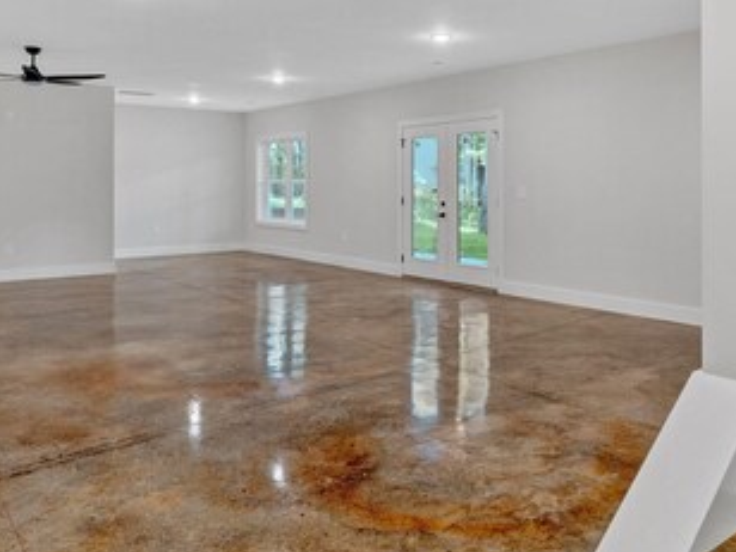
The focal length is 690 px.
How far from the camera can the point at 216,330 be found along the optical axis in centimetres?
611

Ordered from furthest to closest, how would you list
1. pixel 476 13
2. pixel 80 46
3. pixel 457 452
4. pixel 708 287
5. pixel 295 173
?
1. pixel 295 173
2. pixel 80 46
3. pixel 476 13
4. pixel 457 452
5. pixel 708 287

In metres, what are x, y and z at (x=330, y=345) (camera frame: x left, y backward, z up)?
(0.26, -5.49, -0.51)

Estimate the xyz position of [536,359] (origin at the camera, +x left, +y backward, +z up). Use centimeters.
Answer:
(-121, -490, -58)

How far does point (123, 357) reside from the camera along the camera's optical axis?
17.3 ft

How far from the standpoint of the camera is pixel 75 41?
651 centimetres

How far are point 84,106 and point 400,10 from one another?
19.0ft

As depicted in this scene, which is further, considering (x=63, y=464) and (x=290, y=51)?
(x=290, y=51)

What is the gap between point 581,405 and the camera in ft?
12.8

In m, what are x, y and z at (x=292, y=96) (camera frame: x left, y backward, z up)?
(1.11, -10.36, 2.75)

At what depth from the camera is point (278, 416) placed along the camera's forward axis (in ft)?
12.7

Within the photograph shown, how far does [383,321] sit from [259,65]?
3.33 meters

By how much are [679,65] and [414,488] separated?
14.9ft

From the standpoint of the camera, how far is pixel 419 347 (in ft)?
17.5

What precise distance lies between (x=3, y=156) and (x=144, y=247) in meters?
3.15

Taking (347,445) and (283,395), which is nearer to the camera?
(347,445)

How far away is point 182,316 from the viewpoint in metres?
6.75

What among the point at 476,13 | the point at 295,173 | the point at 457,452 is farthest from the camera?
the point at 295,173

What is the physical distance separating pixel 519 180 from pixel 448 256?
1.55m

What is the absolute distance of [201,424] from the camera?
381 centimetres

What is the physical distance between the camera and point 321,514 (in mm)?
2778

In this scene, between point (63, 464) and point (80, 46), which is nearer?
point (63, 464)

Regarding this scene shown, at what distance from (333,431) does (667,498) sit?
2554 mm
